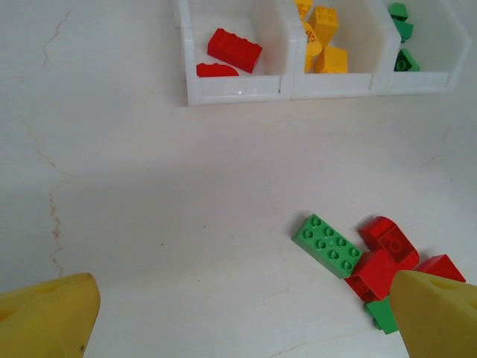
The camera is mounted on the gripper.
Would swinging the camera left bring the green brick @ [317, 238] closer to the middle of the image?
no
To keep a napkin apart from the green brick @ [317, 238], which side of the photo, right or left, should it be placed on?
left
